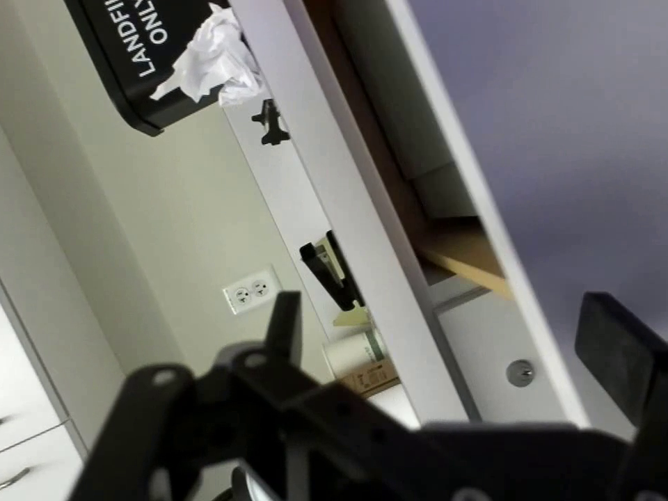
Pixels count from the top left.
What is the Euclidean distance between the point at (54, 126) and the point at (27, 201)? Use metres. Reply in plain English.

0.159 meters

What is the Euclidean distance between the point at (60, 211) and the point at (352, 330)? Use metres. Reply in plain English.

0.625 meters

What is the Euclidean distance between the point at (119, 245) and the point at (215, 68)? Use metres. Reply in plain English.

0.645 meters

What's the distance from my viewpoint to the point at (352, 330)? Use metres. Reply in plain English.

Estimated at 1.033 meters.

Okay, the point at (215, 68) versus the point at (27, 201): which one's closer to the camera? Reply in plain English.

The point at (215, 68), by the look of it.

What depth would a depth sensor at the camera report for the point at (60, 211)? Use metres. Reply in plain English.

Somewhere near 1.016 meters.

Estimate the distance from the camera to the point at (74, 40). Use metres. Reply in plain English.

Maybe 1.001 meters.

